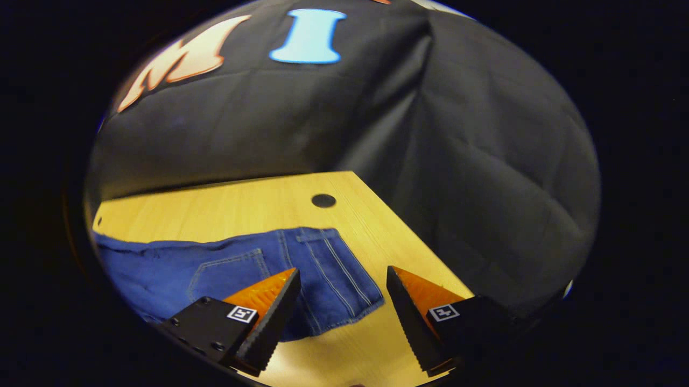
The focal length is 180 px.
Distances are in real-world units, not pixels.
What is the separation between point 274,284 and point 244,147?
37.9cm

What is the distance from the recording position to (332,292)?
0.574 feet

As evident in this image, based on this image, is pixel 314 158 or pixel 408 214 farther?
pixel 408 214

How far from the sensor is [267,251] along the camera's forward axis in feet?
0.721

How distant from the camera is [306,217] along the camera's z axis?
315mm

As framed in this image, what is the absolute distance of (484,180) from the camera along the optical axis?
38.0 centimetres

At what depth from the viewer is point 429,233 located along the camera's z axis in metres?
0.590

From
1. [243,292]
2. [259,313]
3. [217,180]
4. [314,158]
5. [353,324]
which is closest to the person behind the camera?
[259,313]

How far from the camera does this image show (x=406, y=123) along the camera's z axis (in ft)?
1.877

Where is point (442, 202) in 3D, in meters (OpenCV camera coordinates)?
(0.337, 0.020, 0.530)

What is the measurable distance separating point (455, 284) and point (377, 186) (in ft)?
1.733

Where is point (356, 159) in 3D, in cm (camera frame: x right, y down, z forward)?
(3.6, -15.0, 57.7)

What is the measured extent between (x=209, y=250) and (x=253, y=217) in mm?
115

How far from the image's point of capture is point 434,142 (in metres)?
0.531

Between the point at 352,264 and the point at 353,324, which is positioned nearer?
the point at 353,324

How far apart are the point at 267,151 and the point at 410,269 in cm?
42.8

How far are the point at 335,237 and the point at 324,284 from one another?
0.320 ft

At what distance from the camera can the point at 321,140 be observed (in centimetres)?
45.9

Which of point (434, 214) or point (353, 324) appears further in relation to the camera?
point (434, 214)

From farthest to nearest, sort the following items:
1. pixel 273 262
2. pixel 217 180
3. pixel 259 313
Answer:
pixel 217 180, pixel 273 262, pixel 259 313

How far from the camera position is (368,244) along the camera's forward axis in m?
0.276

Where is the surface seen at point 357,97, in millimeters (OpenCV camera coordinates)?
(35, -325, 412)

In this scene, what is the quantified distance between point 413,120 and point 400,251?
1.852ft
